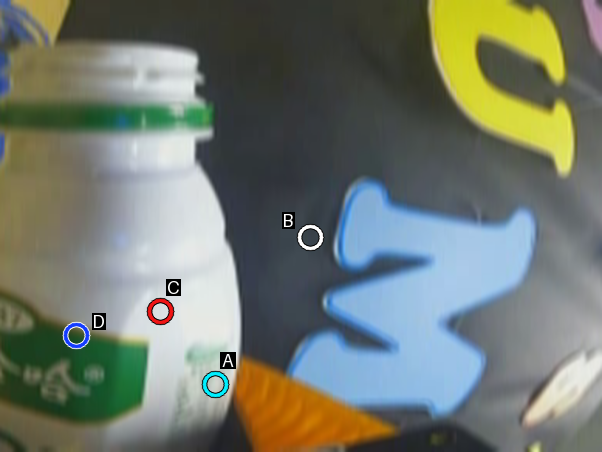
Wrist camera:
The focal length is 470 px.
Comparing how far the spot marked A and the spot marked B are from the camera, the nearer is the spot marked A.
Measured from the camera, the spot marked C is 7.7 centimetres away.
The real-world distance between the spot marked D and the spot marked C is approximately 1.5 centimetres.
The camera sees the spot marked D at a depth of 6.9 centimetres.
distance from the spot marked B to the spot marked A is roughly 46.5 centimetres
